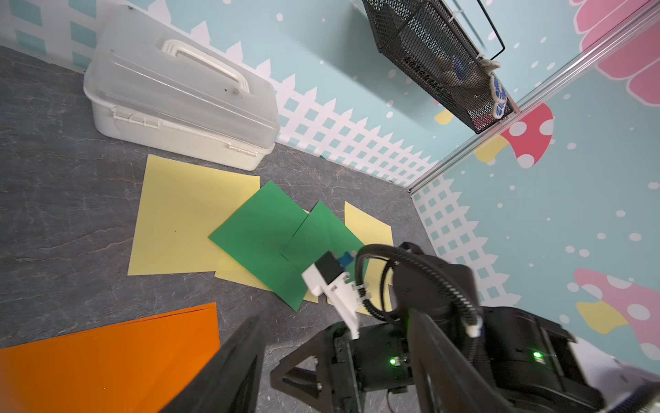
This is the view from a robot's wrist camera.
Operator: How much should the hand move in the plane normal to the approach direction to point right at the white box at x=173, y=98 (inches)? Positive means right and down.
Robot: (-9.0, -2.4)
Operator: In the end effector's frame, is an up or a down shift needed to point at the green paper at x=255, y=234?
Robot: down
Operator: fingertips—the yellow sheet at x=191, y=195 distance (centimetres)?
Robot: 38.7
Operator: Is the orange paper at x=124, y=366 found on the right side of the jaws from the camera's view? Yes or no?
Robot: no
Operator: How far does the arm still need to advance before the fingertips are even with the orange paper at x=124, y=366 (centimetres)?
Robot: 8.5
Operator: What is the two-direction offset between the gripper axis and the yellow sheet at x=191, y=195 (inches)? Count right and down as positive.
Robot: (-9.5, 3.2)
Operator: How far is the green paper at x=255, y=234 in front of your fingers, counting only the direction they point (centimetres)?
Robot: 29.3
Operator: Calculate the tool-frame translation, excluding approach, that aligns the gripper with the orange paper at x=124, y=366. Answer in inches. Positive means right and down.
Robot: (-8.9, 6.9)
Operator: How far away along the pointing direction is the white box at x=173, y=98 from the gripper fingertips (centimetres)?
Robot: 29.4
